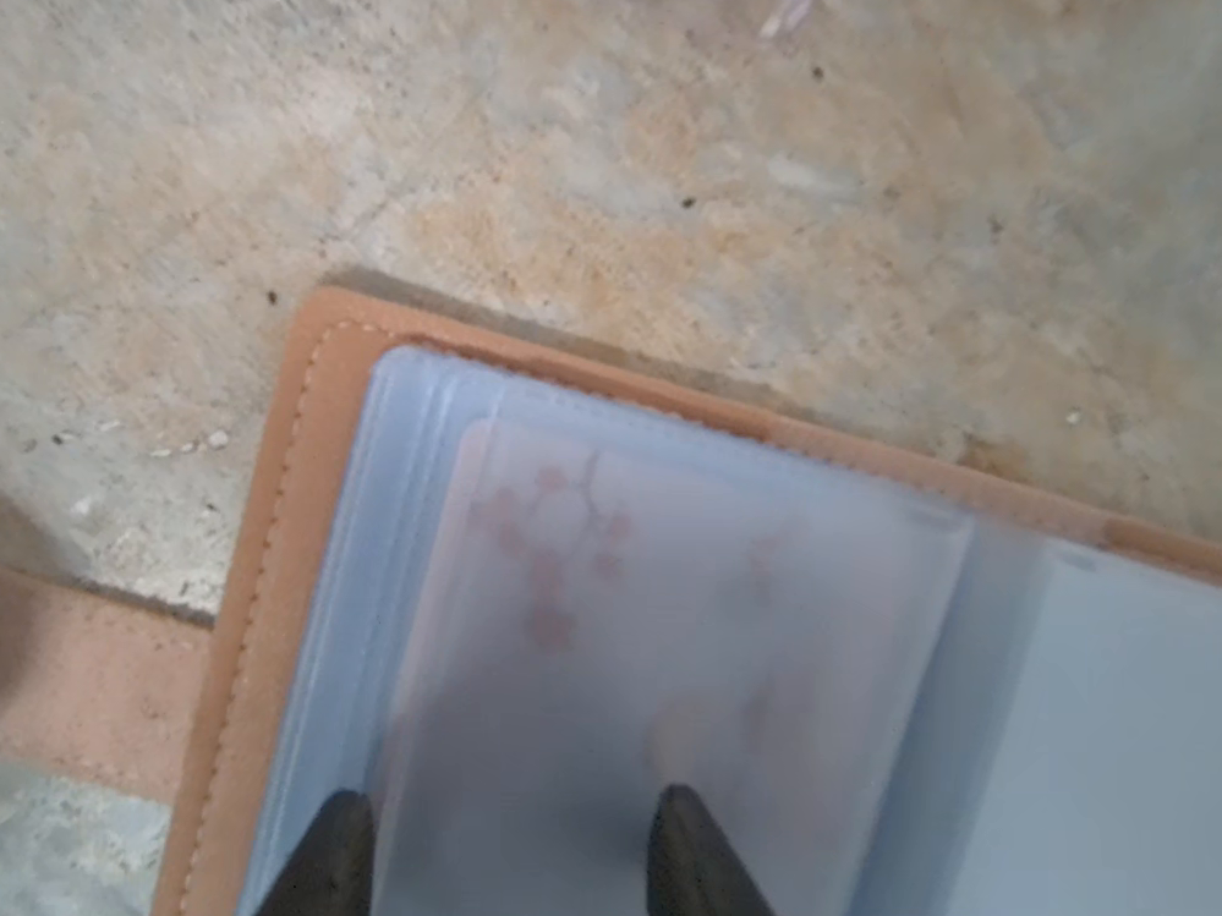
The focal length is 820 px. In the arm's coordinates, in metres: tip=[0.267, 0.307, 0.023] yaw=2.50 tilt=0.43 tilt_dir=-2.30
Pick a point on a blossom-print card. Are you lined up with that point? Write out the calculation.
Blossom-print card: at (635, 594)
Spot straight below the gripper: (508, 828)
Offset right in the picture ~ 0.013 m
Offset up in the picture ~ 0.026 m
Picture right, in the arm's axes = (cos(yaw), sin(yaw)) = (cos(2.50), sin(2.50)) = (-0.801, 0.598)
Picture up, in the arm's axes = (-sin(yaw), cos(yaw)) = (-0.598, -0.801)
Move = offset right * picture right + offset up * picture up = 0.013 * (-0.801, 0.598) + 0.026 * (-0.598, -0.801) = (-0.026, -0.013) m
Target = tip + move = (0.267, 0.307) + (-0.026, -0.013) = (0.241, 0.294) m
Length of the move = sqrt((-0.026)**2 + (-0.013)**2) = 0.029 m
Lined up (within 0.02 m)? 0.029 >= 0.02, so no
